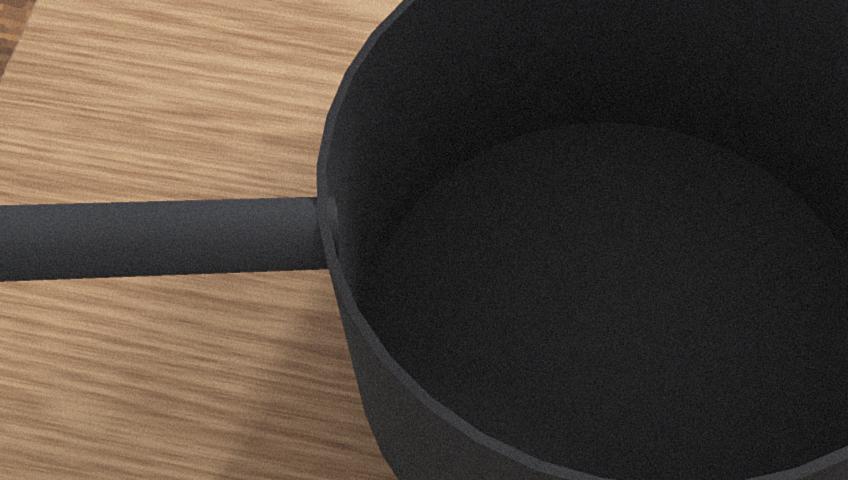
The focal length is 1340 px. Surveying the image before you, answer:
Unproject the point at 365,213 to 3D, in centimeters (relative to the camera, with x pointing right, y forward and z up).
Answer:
(-2.1, 47.3, 0.9)

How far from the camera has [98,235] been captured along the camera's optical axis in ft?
1.24

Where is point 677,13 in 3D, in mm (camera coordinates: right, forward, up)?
(91, 479, 81)

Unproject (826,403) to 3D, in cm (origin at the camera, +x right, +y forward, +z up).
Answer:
(14.3, 47.7, -5.8)

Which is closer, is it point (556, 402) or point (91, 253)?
point (91, 253)

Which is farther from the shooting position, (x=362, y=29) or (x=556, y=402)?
(x=362, y=29)

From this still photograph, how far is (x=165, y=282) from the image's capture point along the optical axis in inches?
20.27

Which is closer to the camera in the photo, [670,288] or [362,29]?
[670,288]

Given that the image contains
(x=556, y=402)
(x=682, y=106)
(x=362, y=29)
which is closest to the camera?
(x=556, y=402)

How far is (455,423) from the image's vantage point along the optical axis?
359mm

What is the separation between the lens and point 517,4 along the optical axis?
0.47 metres

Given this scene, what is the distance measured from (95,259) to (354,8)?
0.766 feet

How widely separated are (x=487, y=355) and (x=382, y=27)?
13.2 centimetres

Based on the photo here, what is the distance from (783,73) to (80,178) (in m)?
0.28

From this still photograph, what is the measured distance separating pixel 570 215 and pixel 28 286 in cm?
21.1

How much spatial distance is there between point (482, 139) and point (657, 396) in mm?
122

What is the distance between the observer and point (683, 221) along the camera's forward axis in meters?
0.52

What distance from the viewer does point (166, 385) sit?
1.619ft

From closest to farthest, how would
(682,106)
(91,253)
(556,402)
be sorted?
1. (91,253)
2. (556,402)
3. (682,106)

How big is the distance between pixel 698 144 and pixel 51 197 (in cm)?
25.9

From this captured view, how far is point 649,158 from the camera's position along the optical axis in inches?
20.88

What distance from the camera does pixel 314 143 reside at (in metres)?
0.55

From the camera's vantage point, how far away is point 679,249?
0.51 metres
